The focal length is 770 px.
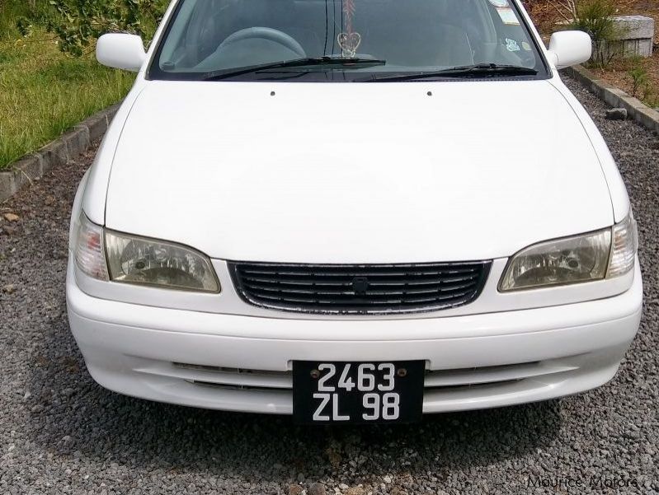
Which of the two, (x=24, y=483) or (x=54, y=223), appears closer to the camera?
(x=24, y=483)

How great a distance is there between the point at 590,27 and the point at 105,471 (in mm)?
7735

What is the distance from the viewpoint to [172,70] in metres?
3.10

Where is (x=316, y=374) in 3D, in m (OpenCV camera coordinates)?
(-0.04, 0.35, 2.11)

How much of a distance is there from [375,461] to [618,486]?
29.2 inches

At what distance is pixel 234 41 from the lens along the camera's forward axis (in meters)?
3.21

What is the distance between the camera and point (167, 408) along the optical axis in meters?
2.75

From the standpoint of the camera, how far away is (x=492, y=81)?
296 centimetres

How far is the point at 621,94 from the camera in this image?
7.11m

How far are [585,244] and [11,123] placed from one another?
4623 millimetres

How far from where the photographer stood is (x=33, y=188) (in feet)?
16.3

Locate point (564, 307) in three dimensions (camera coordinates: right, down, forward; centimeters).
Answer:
(66, 17, 216)

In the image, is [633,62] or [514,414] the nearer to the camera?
[514,414]

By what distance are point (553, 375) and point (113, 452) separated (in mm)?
1415

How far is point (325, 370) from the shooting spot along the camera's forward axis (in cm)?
210

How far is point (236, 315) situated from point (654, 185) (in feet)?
12.2

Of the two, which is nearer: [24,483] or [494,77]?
[24,483]

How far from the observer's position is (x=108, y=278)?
7.22ft

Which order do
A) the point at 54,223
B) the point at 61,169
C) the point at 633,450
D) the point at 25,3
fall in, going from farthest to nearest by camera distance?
1. the point at 25,3
2. the point at 61,169
3. the point at 54,223
4. the point at 633,450

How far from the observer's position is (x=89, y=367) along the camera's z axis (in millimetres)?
2336

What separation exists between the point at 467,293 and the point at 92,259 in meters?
1.07

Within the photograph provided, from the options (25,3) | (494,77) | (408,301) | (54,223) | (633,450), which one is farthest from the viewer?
(25,3)

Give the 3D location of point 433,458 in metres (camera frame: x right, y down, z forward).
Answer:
(0.33, 0.68, 2.49)
